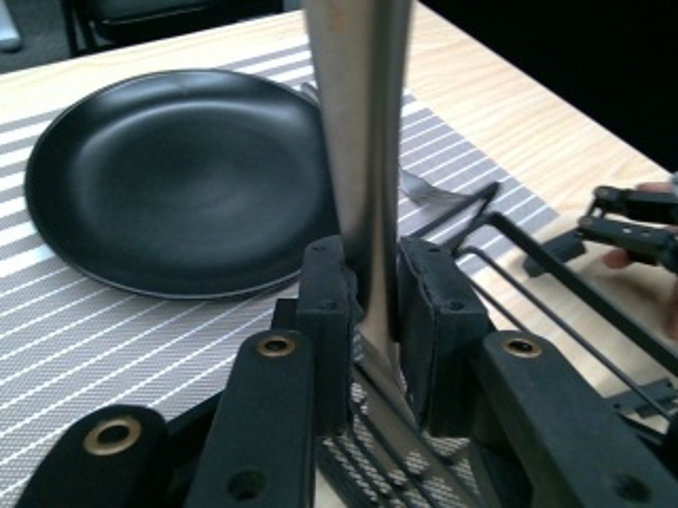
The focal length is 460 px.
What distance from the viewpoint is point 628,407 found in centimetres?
23.9

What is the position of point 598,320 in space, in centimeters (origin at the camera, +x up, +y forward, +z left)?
(-4.4, 30.3, -17.1)

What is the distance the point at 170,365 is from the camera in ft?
0.80

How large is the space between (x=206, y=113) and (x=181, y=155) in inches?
1.77

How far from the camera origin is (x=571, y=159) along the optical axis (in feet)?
1.32

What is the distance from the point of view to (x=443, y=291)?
0.08 meters

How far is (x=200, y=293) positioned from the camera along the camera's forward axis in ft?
0.79

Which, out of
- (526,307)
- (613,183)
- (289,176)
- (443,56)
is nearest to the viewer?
(526,307)

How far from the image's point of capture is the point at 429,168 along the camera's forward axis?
366mm

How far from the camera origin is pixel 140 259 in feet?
0.87

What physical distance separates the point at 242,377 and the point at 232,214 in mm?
248

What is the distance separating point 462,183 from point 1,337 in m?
0.32

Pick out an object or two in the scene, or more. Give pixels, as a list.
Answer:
- flat metal handle (367, 159)

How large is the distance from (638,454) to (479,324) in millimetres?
29

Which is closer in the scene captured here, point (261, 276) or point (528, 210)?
point (261, 276)

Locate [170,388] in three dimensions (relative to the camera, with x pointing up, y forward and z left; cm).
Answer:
(-6.9, 23.5, 8.7)

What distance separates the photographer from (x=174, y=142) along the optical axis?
12.91 inches

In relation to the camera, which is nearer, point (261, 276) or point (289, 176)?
point (261, 276)
